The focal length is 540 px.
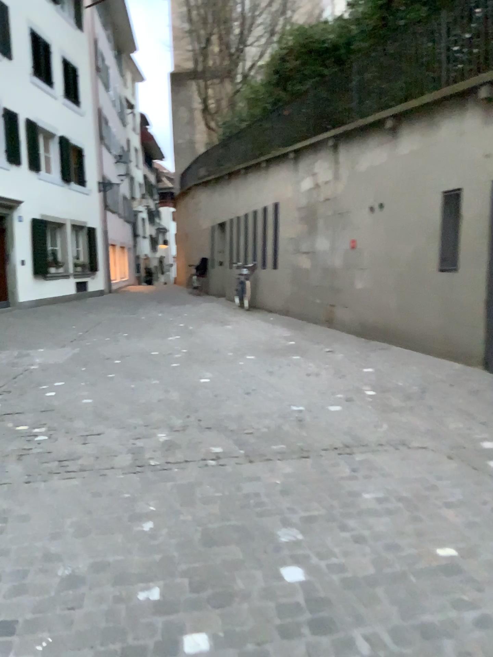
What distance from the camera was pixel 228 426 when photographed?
4.38 meters

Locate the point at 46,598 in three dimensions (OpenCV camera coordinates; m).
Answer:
(-0.81, 1.12, 2.19)

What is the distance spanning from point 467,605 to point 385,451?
1.62m

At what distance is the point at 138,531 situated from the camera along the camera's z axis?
270cm

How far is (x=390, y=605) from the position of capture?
2.03m

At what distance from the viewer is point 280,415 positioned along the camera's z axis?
4.60 meters

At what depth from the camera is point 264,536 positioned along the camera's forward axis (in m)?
2.58

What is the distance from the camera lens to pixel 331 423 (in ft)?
14.2

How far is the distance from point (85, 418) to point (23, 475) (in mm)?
1237

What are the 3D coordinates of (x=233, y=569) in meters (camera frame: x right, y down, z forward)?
(-0.05, 1.06, 2.31)

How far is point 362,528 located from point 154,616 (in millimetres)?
1064

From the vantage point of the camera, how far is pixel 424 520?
8.66 feet

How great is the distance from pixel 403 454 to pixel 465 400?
1.54 metres

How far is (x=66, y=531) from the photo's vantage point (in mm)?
2758

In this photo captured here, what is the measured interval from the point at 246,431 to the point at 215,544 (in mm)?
1717

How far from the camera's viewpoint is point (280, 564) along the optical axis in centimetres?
233

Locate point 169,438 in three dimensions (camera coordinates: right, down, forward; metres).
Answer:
(-0.58, 0.90, 4.14)
